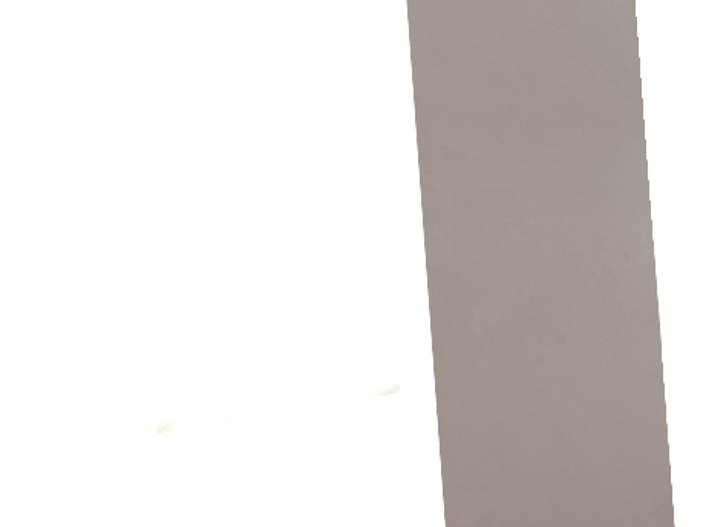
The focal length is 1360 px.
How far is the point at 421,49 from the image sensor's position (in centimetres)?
597

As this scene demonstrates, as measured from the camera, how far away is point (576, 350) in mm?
6152

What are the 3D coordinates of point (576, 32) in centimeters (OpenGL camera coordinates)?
(105, 107, -638)

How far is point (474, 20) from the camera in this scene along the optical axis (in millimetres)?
6117

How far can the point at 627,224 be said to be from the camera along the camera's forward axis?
6.38 metres

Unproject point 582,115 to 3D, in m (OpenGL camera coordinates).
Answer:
(1.08, 0.69, -6.33)

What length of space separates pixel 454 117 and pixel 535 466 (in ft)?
5.19

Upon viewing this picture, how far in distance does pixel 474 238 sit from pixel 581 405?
3.03ft

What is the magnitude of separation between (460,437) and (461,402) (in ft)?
0.50

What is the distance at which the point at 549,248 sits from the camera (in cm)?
615

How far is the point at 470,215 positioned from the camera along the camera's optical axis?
19.6 ft

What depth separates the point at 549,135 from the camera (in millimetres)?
6228

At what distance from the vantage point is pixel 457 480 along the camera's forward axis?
5780 mm

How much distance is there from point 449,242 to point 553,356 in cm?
72

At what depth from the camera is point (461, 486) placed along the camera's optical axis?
5.79 metres

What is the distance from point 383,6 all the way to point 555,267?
4.52ft

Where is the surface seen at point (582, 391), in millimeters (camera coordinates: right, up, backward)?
(1057, -582, -6141)

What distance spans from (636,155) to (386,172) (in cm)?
124
